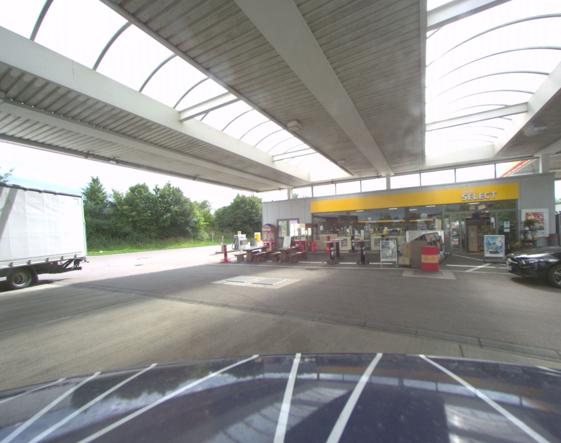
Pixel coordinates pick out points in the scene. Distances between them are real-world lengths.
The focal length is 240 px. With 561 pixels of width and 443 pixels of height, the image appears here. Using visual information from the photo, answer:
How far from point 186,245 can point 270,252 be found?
17892mm

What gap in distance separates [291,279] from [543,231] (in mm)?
12432

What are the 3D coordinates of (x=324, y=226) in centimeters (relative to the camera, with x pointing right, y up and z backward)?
(370, -45, -1978)

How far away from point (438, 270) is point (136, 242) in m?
30.5

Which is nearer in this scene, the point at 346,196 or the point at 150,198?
the point at 346,196

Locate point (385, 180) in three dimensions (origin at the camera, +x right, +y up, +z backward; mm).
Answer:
(6801, 2655, -15165)

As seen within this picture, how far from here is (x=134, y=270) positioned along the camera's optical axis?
1431cm

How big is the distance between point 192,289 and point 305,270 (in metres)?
5.17

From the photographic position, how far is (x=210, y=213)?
136 feet

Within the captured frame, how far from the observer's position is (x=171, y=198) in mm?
34485

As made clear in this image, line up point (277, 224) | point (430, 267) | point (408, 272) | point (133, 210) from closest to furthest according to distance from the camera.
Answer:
1. point (430, 267)
2. point (408, 272)
3. point (277, 224)
4. point (133, 210)

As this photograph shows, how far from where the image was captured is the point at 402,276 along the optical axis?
326 inches

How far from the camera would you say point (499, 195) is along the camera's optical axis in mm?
11554

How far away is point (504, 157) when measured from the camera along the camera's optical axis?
11.3 metres

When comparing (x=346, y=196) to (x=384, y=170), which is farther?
(x=346, y=196)

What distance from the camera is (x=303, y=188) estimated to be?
59.3 feet

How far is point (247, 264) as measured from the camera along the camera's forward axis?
549 inches

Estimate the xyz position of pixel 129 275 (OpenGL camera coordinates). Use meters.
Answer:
(-7.21, -2.65, -12.05)

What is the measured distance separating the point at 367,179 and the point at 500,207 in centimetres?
829

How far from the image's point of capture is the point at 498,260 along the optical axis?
9339mm

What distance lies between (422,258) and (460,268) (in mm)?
2395

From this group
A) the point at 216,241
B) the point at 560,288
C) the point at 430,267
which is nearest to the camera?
the point at 560,288

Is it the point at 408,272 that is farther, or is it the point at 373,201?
the point at 373,201
